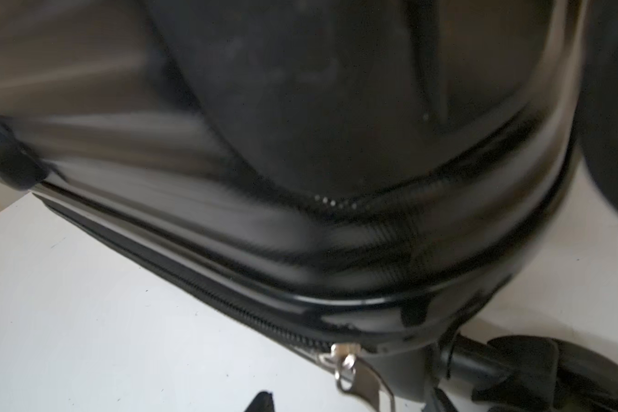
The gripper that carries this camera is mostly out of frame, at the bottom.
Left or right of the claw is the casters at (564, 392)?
Right, as far as I can tell.

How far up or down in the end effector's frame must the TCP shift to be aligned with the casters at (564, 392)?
It's 2.2cm down.

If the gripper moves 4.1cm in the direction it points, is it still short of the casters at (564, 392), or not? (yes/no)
No.

